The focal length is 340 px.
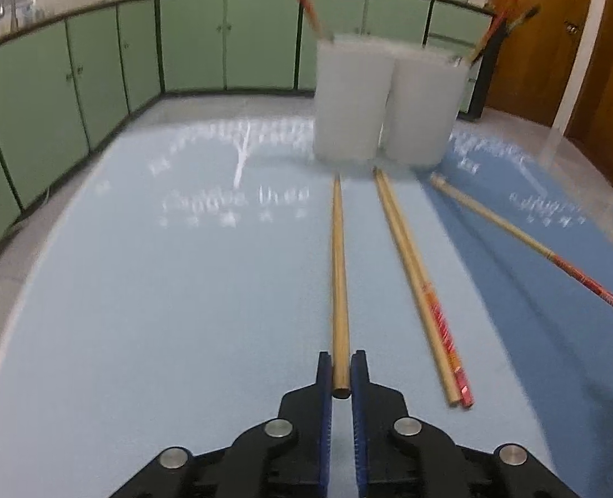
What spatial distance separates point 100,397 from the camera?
0.155 meters

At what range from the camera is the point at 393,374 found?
0.574 feet

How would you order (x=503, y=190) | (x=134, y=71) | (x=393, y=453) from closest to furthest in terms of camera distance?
(x=393, y=453)
(x=503, y=190)
(x=134, y=71)

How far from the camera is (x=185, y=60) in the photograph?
1900 mm

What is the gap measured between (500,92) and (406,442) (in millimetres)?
2942

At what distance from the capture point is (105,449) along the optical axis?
0.133m

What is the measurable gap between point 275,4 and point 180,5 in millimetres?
615

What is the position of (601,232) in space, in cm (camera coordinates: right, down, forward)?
(34.1, -2.7, 28.7)

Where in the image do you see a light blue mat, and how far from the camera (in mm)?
[147,312], 200 mm

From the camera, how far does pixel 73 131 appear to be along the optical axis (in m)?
1.245

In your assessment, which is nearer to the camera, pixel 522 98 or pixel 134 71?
pixel 134 71

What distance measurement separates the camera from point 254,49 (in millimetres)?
1831

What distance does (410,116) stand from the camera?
30.9 centimetres

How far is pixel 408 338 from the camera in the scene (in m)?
0.192

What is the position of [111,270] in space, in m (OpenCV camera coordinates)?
(-0.147, 0.013, 0.225)

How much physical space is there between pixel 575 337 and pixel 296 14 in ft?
6.812

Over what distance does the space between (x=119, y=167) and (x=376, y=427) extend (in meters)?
0.371

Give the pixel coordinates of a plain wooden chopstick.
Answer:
(340, 261)

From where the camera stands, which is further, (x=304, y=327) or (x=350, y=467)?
(x=304, y=327)
